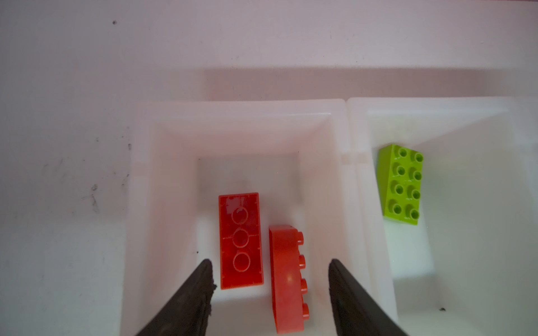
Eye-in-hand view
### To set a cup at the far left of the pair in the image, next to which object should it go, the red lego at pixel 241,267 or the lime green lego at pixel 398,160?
The red lego

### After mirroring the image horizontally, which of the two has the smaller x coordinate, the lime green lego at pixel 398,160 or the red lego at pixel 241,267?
The lime green lego

